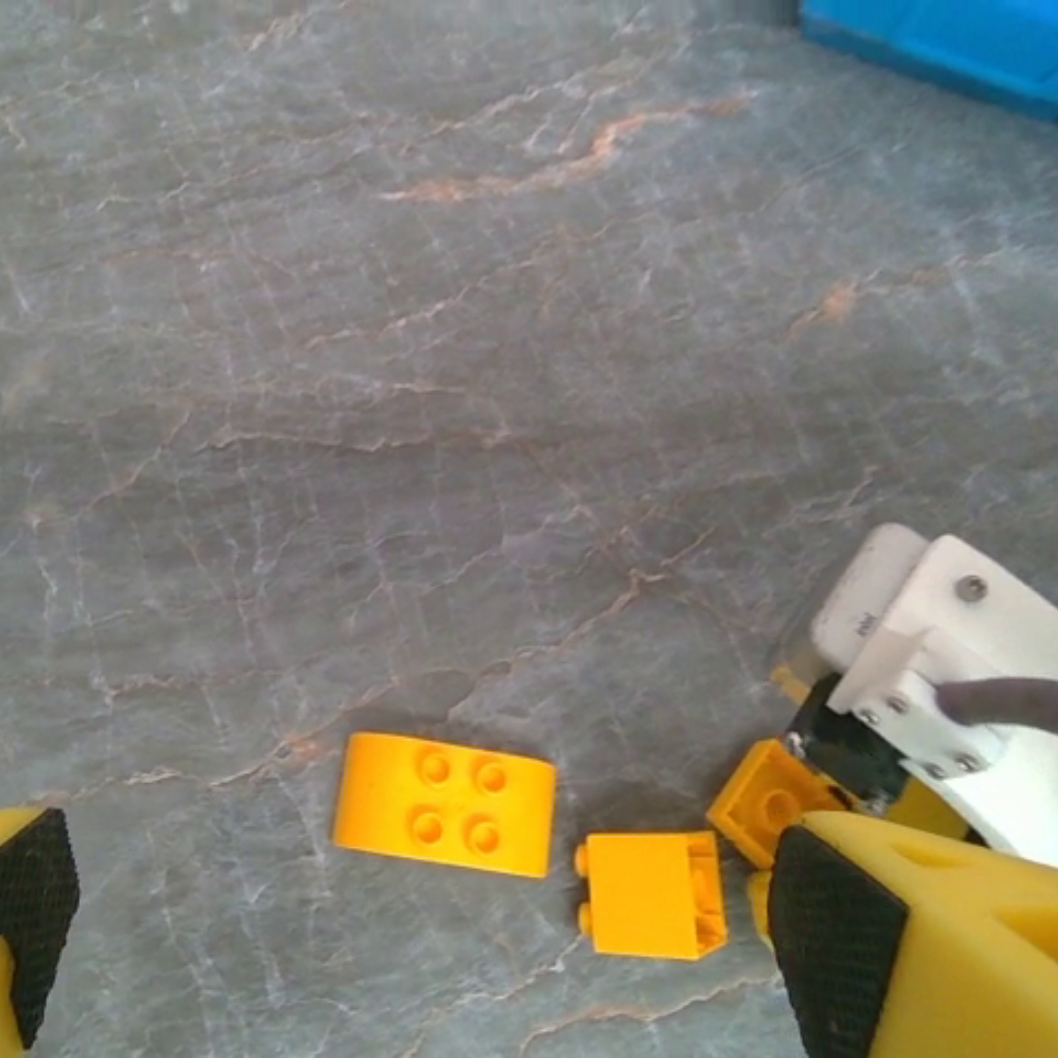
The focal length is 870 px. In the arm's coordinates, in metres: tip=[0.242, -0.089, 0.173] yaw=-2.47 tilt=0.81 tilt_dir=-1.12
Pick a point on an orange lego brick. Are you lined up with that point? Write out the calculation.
Orange lego brick: pixel (419, 799)
Where the gripper would land if it went straight down: (305, 841)
Error right in the image ≈ 0.030 m
Error up in the image ≈ 0.011 m
Image right, in the arm's axes = (cos(yaw), sin(yaw)) = (cos(-2.47), sin(-2.47)) = (-0.783, -0.622)
Image up, in the arm's axes = (-sin(yaw), cos(yaw)) = (0.622, -0.783)
Move = error right × image right + error up × image up = 0.030 × (-0.783, -0.622) + 0.011 × (0.622, -0.783) = (-0.017, -0.027) m
Goal = tip + move = (0.242, -0.089) + (-0.017, -0.027) = (0.225, -0.116) m
Distance to move = √((-0.017)² + (-0.027)²) = 0.032 m
Lined up (within 0.02 m)? 0.032 ≥ 0.02, so no
